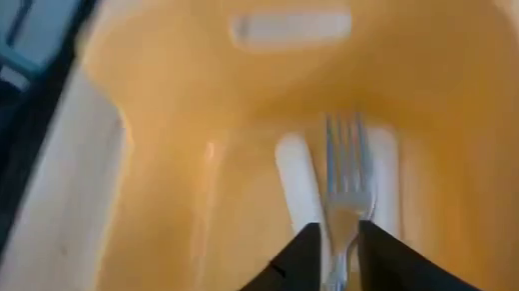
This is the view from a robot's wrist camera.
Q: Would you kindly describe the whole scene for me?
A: A metal fork lies in or over what looks like an orange tray or container, with white elongated shapes on either side of it. Dark gripper fingers reach in from the bottom edge around the lower part of the fork. The picture is rather blurry, and there is a dark area on the left.
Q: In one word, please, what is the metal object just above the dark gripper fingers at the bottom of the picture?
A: Fork
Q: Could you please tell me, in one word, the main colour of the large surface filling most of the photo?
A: Orange
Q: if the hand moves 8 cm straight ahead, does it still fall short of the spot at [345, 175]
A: No
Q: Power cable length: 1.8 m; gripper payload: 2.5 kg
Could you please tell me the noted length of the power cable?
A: 1.8 m
